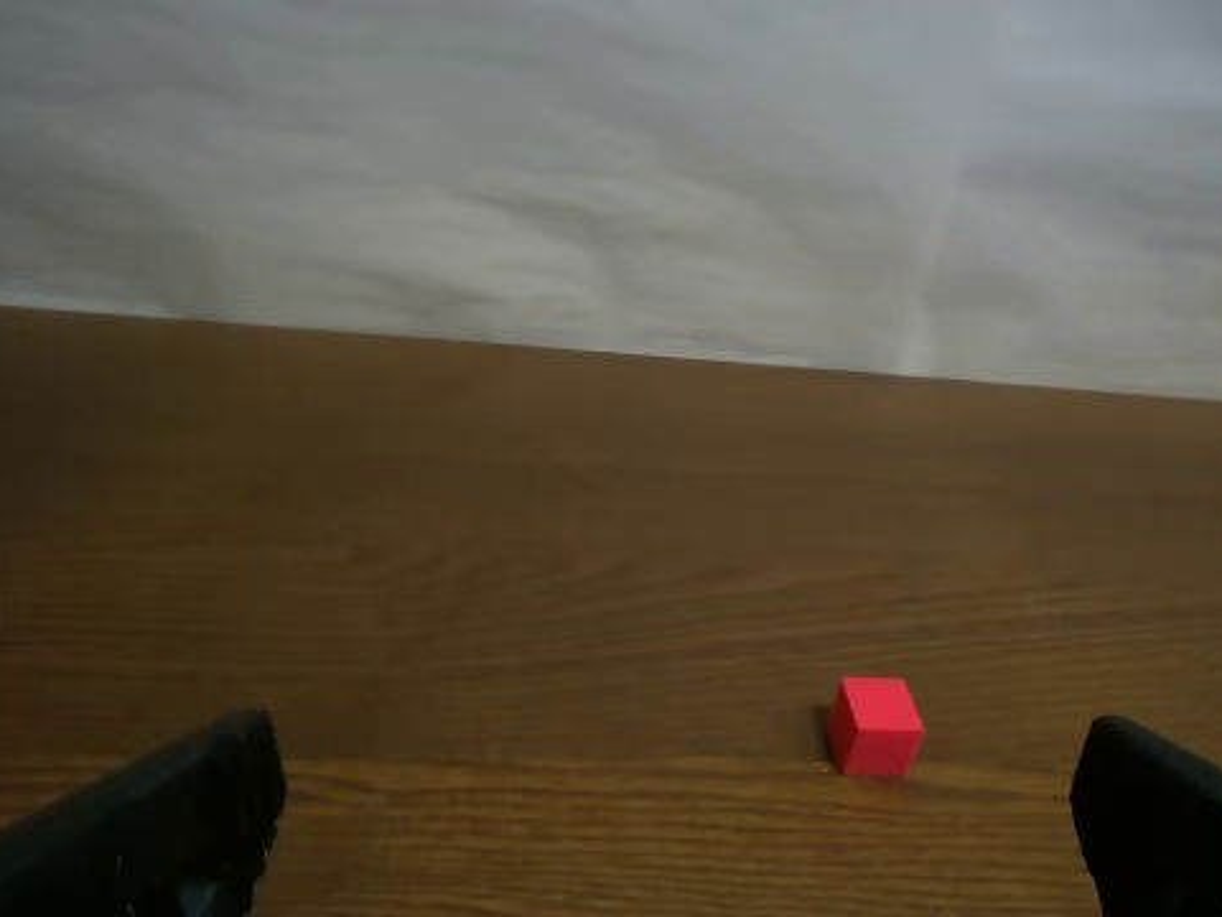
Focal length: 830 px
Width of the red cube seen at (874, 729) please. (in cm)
3.4 centimetres

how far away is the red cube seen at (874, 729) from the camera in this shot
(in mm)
304 millimetres

